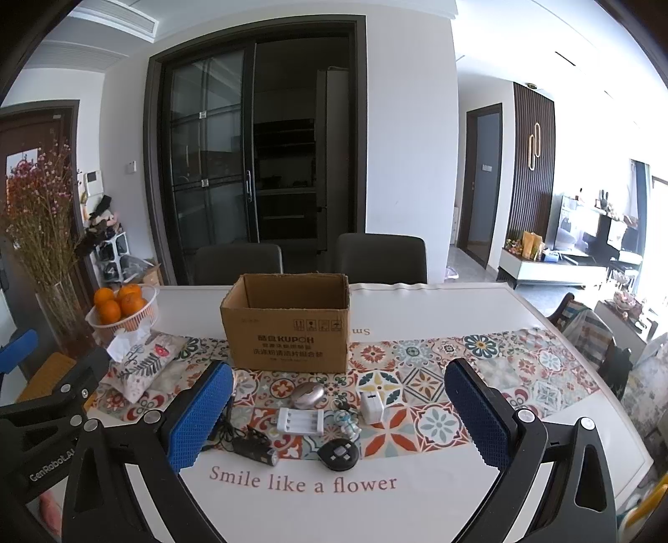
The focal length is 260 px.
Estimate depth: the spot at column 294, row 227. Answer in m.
About 3.494 metres from the camera.
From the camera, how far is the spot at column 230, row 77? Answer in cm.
That's 118.7 centimetres.
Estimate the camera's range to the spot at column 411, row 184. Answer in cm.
About 147.3 centimetres.
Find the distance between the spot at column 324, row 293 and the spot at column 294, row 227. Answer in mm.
Roughly 3100 millimetres.
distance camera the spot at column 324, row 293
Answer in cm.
Roughly 56.6 centimetres from the viewpoint.
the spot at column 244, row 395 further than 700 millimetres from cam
No.
